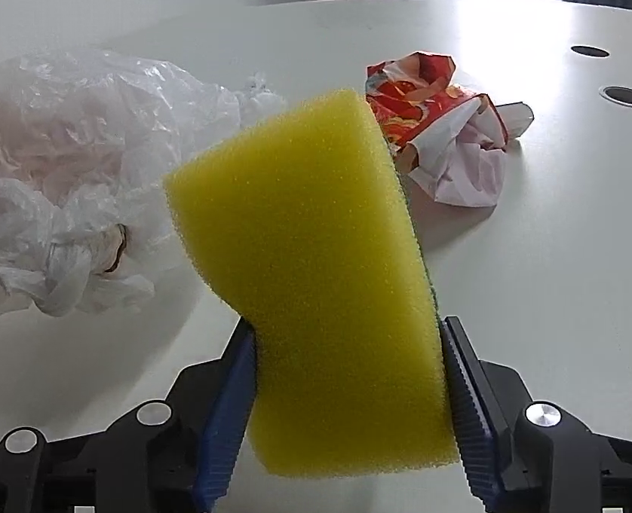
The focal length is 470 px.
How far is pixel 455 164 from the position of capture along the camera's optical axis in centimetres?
24.3

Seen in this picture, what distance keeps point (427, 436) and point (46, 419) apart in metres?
0.183

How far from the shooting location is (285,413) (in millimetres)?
107

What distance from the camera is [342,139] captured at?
0.098 m

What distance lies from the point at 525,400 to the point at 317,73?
0.510 metres

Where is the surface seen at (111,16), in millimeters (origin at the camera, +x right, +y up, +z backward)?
(-548, 611, -1015)

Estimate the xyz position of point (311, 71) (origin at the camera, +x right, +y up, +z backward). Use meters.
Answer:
(-0.008, 0.224, -0.533)

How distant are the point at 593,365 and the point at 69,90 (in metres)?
0.237

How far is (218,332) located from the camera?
0.222 metres

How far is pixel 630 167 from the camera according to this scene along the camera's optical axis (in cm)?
28.6

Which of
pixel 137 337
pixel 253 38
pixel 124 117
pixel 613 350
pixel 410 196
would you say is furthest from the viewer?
pixel 253 38

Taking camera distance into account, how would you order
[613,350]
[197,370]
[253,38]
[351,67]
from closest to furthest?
1. [197,370]
2. [613,350]
3. [351,67]
4. [253,38]

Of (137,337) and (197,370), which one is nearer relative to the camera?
(197,370)

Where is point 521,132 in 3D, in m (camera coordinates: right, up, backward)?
(0.158, 0.094, -0.324)

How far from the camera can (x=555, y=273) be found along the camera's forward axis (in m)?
0.219

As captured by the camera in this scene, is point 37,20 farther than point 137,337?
Yes

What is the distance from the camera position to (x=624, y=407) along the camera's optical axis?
5.97 inches

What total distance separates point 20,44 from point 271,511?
1.040m

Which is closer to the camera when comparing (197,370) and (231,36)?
(197,370)

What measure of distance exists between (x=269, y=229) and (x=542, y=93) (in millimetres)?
419

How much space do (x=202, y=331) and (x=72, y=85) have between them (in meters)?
0.130

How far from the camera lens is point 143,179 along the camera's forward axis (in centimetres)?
15.0

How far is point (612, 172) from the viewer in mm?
285
